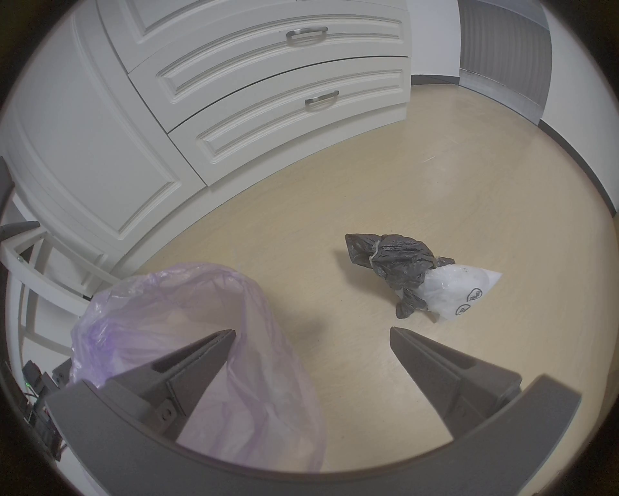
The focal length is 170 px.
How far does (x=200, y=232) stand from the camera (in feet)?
1.499

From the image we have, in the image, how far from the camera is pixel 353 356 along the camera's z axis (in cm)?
22.3

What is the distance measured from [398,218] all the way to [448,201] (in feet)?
0.474

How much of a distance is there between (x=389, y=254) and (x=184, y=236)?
22.91 inches

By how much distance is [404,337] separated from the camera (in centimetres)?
7.6

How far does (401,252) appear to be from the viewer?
0.178 m

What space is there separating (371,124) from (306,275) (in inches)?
22.91

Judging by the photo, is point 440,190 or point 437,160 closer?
point 440,190

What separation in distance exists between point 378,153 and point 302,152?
0.783ft

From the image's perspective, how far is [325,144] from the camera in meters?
0.498

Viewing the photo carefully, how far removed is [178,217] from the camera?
440 millimetres

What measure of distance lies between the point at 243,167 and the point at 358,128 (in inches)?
16.31

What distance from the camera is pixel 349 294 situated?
272mm

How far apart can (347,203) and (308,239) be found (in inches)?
4.88

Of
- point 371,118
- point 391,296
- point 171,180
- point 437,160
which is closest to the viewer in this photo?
point 391,296

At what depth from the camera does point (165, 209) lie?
388mm

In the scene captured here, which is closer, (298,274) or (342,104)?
(298,274)

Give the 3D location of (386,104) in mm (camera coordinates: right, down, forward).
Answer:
(271, -510, 442)

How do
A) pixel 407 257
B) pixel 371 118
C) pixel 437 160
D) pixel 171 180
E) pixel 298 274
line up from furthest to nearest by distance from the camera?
pixel 371 118, pixel 437 160, pixel 171 180, pixel 298 274, pixel 407 257

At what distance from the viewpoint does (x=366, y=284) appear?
274mm

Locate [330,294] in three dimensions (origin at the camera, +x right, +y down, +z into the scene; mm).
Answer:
(36, 78, 280)

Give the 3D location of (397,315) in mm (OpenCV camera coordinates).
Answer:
(139, 105, 234)

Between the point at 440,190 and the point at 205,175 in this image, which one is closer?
the point at 440,190
